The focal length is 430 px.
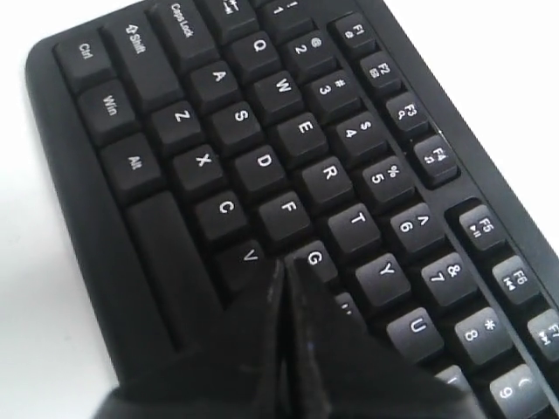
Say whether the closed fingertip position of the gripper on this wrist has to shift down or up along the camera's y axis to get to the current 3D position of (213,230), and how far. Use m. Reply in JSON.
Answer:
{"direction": "up", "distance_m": 0.021}

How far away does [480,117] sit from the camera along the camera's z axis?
182 millimetres

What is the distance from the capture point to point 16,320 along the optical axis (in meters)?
0.150

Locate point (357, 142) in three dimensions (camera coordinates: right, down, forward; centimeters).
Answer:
(2.8, -1.7, 15.2)

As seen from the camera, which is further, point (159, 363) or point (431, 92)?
point (431, 92)

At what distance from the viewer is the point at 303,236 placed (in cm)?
14.3

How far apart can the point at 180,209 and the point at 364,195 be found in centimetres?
6.3

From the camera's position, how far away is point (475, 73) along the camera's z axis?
0.618 ft

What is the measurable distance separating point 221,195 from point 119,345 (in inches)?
2.26

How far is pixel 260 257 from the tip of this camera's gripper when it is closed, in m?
0.025

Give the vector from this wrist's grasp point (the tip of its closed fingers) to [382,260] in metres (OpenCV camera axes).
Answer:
(0.032, -0.011, 0.020)

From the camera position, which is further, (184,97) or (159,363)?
(184,97)

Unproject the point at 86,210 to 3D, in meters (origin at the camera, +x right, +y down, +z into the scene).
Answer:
(-0.066, 0.007, 0.149)

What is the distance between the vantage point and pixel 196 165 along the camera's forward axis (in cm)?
14.9

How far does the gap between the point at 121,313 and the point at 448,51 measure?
169mm

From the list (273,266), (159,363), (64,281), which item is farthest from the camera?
(64,281)

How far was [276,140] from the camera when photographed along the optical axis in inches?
6.02

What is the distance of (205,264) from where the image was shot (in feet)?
0.464

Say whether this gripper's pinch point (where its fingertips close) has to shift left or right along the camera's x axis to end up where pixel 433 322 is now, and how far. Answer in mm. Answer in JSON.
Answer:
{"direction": "right", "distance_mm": 48}

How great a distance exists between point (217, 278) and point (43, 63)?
10.6cm

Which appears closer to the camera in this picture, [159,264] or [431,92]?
[159,264]

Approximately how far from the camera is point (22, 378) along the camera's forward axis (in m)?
0.145

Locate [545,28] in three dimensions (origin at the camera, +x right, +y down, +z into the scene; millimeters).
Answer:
(121, -74, 197)

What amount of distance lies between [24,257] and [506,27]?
0.724 ft

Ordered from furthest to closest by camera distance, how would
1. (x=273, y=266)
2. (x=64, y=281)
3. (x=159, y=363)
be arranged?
(x=64, y=281)
(x=159, y=363)
(x=273, y=266)

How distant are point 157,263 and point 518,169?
0.476ft

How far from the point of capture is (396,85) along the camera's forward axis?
6.29 inches
